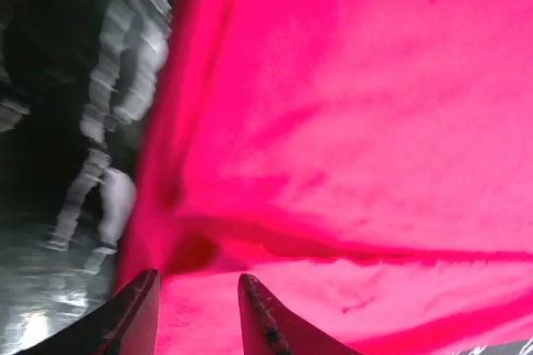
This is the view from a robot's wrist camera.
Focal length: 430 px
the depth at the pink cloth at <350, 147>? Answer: The pink cloth at <350, 147> sits about 16cm away.
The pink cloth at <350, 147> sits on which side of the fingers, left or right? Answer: The answer is right.
